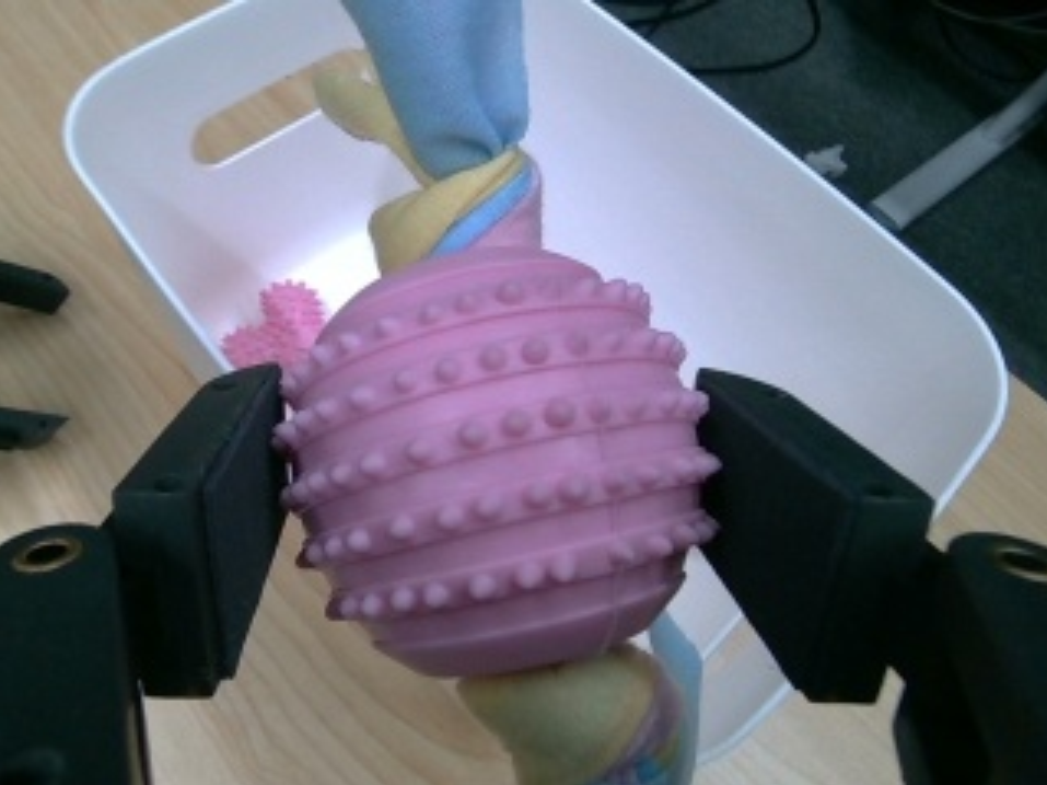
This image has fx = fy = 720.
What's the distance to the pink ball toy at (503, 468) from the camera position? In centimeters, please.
Approx. 7.6 cm.
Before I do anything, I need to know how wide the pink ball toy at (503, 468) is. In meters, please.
Approx. 0.052 m.
